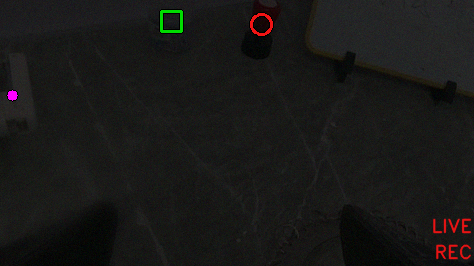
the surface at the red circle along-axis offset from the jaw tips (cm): 39.6
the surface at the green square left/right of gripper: left
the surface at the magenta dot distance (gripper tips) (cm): 35.5
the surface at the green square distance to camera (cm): 50.7
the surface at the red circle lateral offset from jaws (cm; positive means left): -1.6
